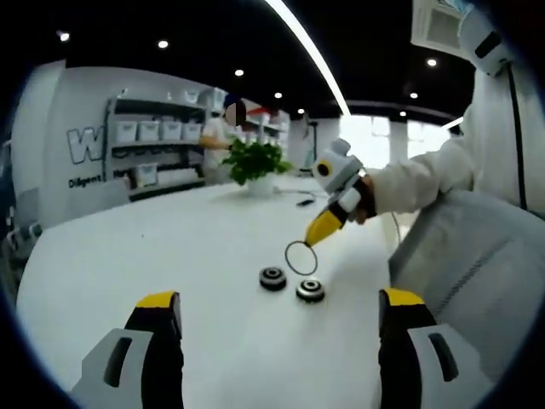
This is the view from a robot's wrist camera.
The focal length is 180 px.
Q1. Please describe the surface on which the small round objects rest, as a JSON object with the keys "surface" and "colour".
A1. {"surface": "table", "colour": "white"}

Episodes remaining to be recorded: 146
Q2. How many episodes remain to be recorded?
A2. 146 episodes

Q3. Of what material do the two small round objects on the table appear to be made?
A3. Shiny metal, apparently

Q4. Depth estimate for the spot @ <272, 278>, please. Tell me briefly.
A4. Estimated at 26.0 centimetres.

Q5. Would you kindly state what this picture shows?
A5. The picture shows a wide-angle view of a white table in a bright room, where a yellow-tipped hand-held gripper holds a thin dark ring near two small round objects, with a green plant and shelves of bins in the background.

